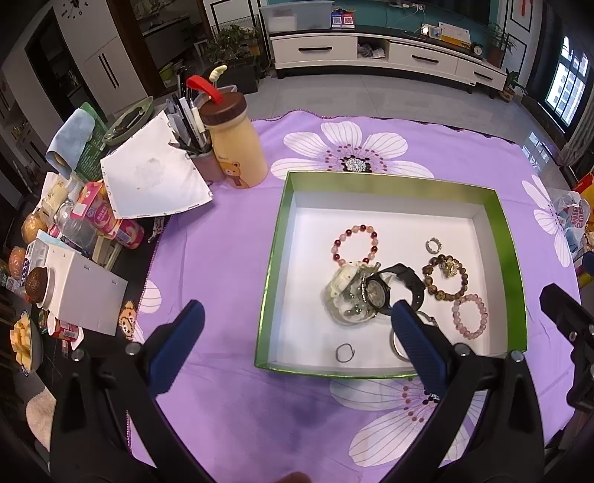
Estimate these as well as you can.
Which is farther out, the point at 349,142 or the point at 273,254? Answer in JSON.
=> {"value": "point at 349,142"}
If I drew a straight line from the point at 255,364 to the point at 168,129, how long would it be? Measure in centimeters. Answer in JSON.
=> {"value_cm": 36.3}
Depth comparison between the point at 304,305 and the point at 417,92: which is farther? Answer in JSON.
=> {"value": "point at 417,92"}
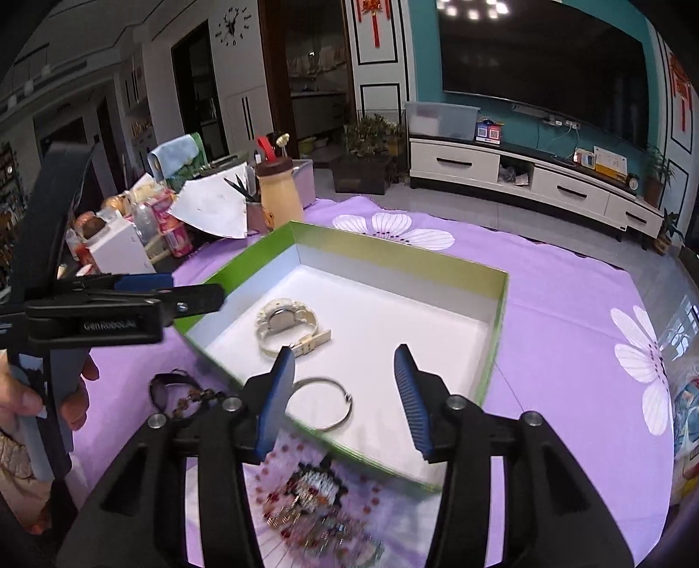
Which is farther out, the point at 237,472 or the point at 321,424? Answer in JSON.
=> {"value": "point at 321,424"}
If I drew a straight line from the point at 237,472 to the point at 321,424, how long would it be? Measure in centimeters. Answer in JSON.
=> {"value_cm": 17.0}
Depth comparison between the point at 461,355 and the point at 485,80: which is farther? Answer in JSON.
=> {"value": "point at 485,80"}
